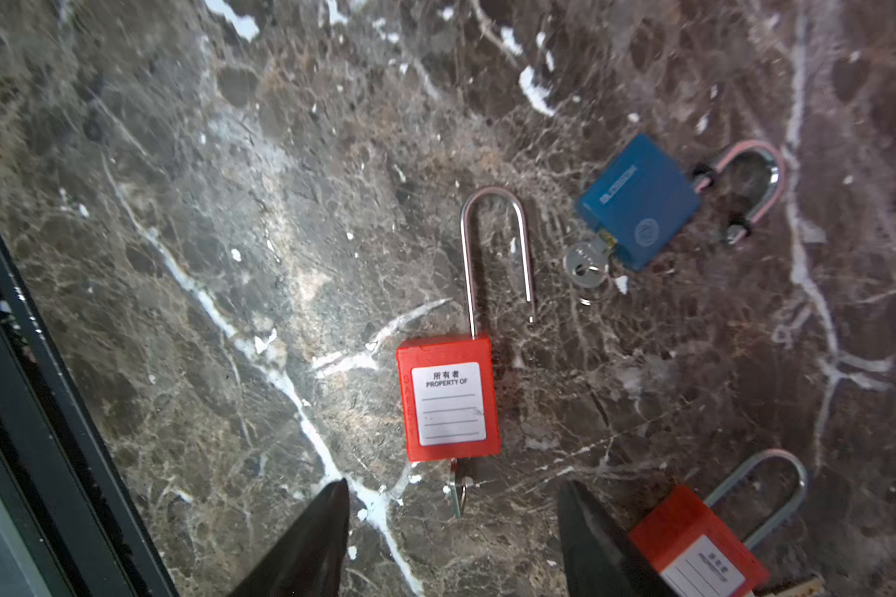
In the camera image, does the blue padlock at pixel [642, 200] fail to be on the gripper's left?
Yes
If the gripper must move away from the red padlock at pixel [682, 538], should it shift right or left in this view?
Left
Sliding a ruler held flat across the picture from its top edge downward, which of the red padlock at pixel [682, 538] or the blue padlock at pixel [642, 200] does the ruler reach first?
The blue padlock
